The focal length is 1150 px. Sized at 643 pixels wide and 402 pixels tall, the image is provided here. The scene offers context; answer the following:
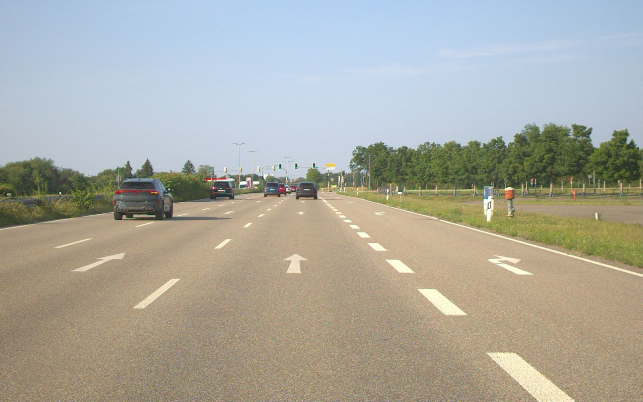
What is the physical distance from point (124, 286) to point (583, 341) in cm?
742

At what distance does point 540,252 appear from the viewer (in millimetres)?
24409

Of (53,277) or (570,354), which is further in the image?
(53,277)

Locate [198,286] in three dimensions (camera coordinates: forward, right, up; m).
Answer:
(16.25, -1.72, -1.26)

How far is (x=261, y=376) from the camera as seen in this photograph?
9008 mm

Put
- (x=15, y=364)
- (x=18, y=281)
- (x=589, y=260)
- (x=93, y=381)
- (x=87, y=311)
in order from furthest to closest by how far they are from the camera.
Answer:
(x=589, y=260) > (x=18, y=281) > (x=87, y=311) > (x=15, y=364) > (x=93, y=381)

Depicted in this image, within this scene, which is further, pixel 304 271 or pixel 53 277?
pixel 304 271

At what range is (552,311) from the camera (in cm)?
1346

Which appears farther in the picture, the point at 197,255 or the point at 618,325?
the point at 197,255

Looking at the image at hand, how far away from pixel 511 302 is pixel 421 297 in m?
1.20

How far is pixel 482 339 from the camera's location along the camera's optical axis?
11.1 metres

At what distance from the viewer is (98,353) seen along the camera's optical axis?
1003cm

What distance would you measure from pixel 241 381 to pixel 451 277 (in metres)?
9.68

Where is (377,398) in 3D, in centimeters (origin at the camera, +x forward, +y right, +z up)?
(800, 41, -140)

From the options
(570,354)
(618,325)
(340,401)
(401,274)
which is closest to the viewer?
(340,401)

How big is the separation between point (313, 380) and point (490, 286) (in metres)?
8.19

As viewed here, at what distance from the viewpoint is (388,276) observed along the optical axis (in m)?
18.2

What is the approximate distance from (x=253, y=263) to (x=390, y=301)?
656 centimetres

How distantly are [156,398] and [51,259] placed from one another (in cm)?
1382

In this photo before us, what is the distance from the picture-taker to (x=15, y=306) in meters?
13.6

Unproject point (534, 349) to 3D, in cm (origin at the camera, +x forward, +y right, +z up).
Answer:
(1048, 197, -138)

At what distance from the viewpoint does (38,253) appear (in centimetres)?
2289

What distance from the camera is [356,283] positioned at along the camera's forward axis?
16.8 m
